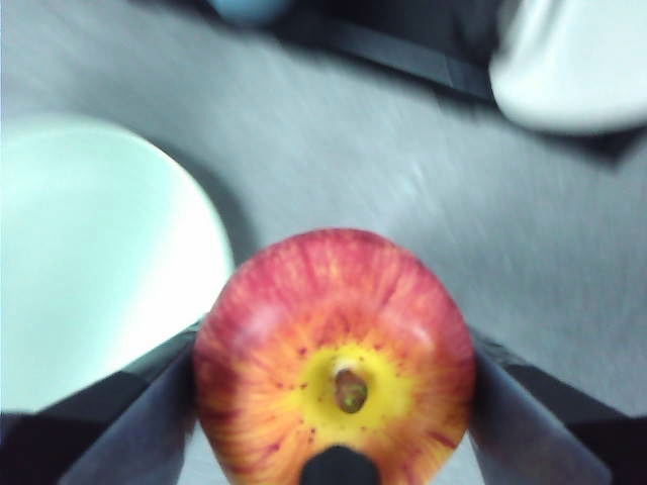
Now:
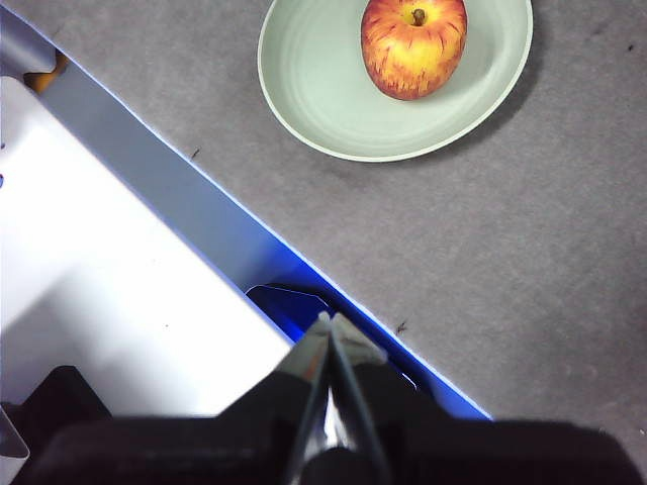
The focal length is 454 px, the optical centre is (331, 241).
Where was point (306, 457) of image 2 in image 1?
on the gripper
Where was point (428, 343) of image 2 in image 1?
out of view
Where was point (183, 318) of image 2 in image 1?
out of view
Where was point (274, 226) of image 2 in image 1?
out of view
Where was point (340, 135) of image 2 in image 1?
out of view
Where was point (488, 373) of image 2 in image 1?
out of view
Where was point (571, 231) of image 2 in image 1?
out of view
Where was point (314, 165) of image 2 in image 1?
out of view
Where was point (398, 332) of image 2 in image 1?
out of view
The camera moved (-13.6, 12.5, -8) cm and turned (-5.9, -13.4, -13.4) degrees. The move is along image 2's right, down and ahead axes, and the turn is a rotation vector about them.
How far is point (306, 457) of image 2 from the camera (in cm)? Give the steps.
In image 1: it moves with the camera, so can't triangulate
Estimated depth ≈ 9.1 cm
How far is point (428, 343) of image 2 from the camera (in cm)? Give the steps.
In image 1: out of view, so can't triangulate
Estimated depth ≈ 30.1 cm
